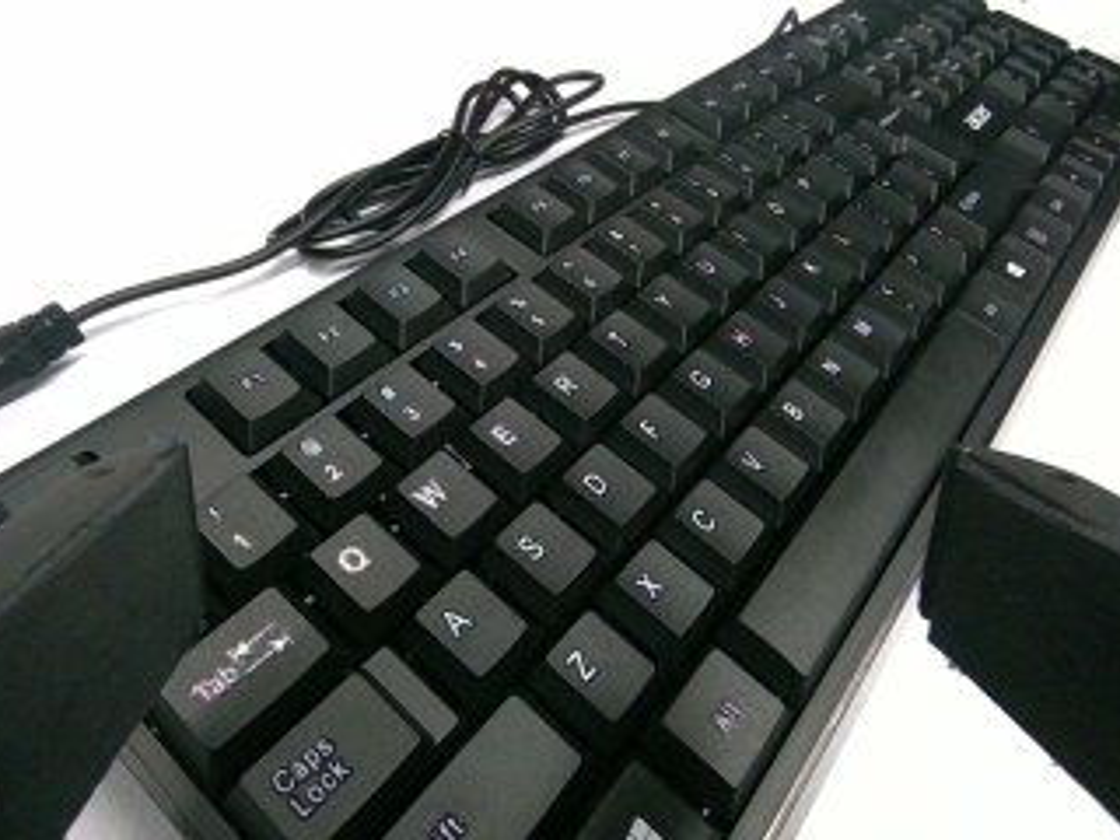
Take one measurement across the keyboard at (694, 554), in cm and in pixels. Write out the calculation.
Actual size ≈ 14.2 cm
Edge pixels: (489, 196), (817, 767)
Size in pixels = √((817 − 489)² + (767 − 196)²) = 659 px
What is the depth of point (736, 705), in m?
0.120
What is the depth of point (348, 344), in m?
0.151
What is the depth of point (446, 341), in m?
0.156
